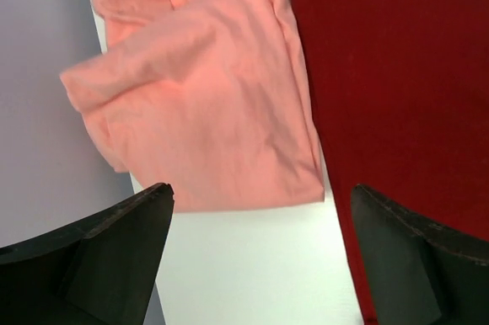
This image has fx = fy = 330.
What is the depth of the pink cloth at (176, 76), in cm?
30.5
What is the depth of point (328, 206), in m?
0.31
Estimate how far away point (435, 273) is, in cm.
7.2
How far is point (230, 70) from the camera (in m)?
0.28
